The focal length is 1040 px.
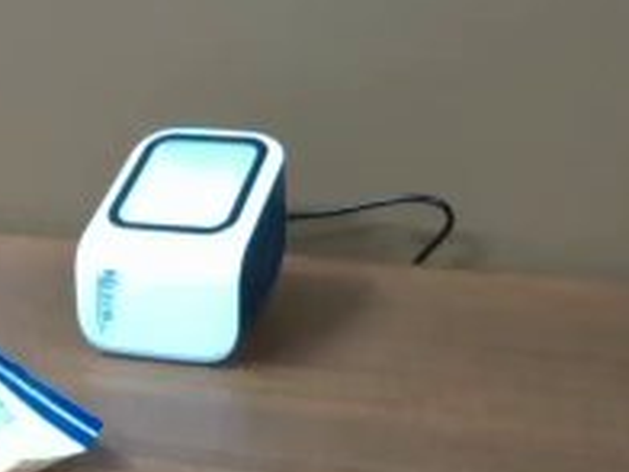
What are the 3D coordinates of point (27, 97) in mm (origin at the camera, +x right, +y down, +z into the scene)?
(-183, -87, 679)

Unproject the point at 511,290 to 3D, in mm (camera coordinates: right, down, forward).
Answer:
(113, 32, 592)

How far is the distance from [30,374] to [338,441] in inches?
6.67

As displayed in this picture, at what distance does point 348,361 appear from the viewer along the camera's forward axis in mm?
524

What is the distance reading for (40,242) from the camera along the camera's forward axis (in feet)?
2.263

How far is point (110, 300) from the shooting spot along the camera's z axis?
52.8 centimetres

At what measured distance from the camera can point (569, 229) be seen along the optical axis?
613 mm

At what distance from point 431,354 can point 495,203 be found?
131 mm

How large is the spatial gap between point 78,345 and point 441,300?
20.1 centimetres

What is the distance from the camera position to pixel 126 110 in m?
0.663

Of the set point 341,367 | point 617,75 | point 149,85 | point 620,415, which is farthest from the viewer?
point 149,85

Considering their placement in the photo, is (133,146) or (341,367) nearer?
(341,367)

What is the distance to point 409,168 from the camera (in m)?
0.626

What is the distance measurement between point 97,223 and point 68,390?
88 mm

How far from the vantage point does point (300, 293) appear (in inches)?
23.59

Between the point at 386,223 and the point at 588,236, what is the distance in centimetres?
12.2

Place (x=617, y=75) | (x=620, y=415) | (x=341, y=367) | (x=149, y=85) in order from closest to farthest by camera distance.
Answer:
(x=620, y=415), (x=341, y=367), (x=617, y=75), (x=149, y=85)

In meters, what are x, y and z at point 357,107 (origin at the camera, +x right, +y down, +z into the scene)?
(0.026, -0.075, 0.621)

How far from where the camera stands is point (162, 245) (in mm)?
522

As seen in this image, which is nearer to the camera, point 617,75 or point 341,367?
point 341,367

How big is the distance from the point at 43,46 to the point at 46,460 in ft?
1.042

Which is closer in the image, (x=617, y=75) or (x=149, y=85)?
(x=617, y=75)

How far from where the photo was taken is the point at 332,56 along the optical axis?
61.4 cm
